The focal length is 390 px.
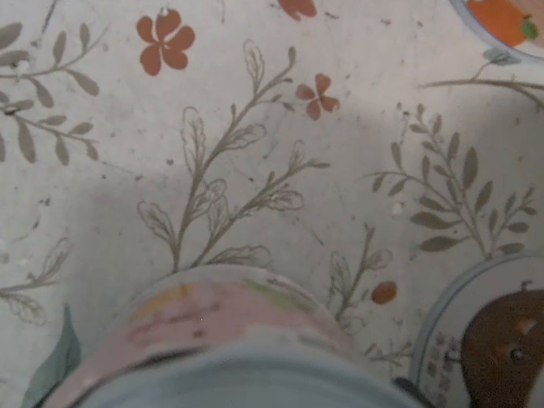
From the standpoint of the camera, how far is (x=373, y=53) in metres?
0.117

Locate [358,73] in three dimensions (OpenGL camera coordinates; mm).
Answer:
(25, 36, -116)

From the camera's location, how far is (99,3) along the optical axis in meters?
0.099

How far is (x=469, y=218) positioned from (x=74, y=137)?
0.116m

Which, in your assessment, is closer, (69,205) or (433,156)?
(69,205)

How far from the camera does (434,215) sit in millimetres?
122

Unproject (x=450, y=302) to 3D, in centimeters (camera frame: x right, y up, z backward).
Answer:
(5.0, -2.6, -12.1)

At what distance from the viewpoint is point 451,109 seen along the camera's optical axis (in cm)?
12.3

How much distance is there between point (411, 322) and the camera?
12.1 centimetres

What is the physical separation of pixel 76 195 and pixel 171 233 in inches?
1.05

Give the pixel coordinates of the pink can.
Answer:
[215,332]

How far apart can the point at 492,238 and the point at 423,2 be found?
6.9 cm

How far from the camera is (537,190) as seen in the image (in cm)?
12.9

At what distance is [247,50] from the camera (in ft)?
0.356

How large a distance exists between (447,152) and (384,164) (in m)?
0.020

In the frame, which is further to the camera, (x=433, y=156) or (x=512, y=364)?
(x=433, y=156)

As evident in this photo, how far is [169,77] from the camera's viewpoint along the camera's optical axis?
10.4 cm
